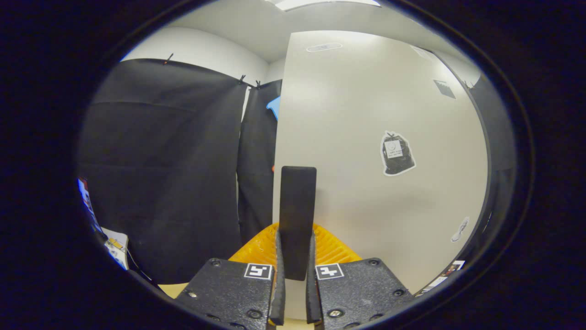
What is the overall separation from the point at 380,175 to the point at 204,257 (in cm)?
97.1

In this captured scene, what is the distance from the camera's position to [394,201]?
0.139 metres

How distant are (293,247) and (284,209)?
0.045m

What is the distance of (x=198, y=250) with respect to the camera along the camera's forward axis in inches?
24.12

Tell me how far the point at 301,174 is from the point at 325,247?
7.4cm

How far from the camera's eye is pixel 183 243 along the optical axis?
0.552 metres

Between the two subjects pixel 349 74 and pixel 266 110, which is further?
pixel 266 110

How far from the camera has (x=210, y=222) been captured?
75.2 centimetres

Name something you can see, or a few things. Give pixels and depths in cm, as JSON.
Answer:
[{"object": "tall pale-grey cabinet door", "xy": [366, 183], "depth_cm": 15.4}]

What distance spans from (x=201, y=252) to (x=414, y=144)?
1053 millimetres

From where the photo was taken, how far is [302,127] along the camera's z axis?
0.193m

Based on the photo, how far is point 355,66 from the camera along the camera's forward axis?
167 millimetres

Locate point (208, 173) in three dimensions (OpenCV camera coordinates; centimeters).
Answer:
(-51.8, 3.7, 79.3)

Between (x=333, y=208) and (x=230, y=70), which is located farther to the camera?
(x=230, y=70)

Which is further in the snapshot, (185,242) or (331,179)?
(185,242)

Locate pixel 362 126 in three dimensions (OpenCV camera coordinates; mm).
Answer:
(84, -59, 160)

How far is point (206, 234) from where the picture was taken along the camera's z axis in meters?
0.703

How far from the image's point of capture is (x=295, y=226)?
0.419ft
